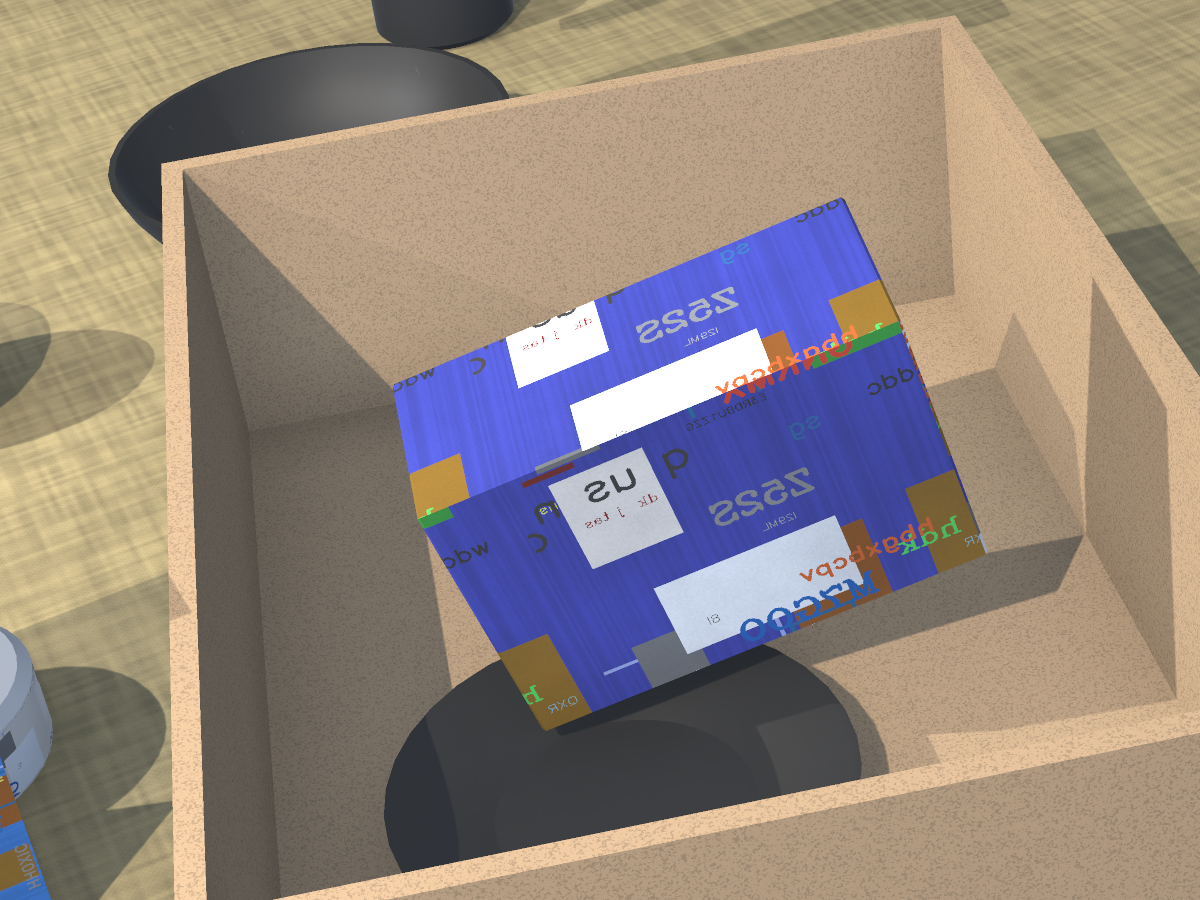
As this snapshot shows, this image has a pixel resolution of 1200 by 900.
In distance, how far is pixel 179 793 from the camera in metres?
0.615

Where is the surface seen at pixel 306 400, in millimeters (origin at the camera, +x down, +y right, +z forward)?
(-19, -115, 957)

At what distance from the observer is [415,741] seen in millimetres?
772

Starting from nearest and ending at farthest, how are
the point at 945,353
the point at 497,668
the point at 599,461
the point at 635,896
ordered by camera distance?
the point at 635,896 → the point at 599,461 → the point at 497,668 → the point at 945,353

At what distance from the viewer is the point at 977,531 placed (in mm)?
754

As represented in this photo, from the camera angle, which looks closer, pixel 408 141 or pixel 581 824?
pixel 581 824

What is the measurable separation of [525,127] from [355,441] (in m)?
0.139

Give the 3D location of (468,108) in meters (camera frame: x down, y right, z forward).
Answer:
(-0.126, -0.049, 0.905)

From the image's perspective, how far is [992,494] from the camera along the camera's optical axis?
2.844 ft

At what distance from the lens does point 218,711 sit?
0.680m

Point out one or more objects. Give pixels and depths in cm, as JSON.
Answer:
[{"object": "box", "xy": [686, 467], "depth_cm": 71.6}]

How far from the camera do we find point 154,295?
3.491ft

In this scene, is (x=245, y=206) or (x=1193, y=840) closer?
(x=1193, y=840)

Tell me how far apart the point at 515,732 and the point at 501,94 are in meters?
0.376

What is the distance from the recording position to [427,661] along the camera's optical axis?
32.71 inches

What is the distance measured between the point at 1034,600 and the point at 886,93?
216 millimetres

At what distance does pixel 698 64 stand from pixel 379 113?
0.256 meters

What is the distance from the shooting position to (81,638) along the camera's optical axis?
0.871 metres
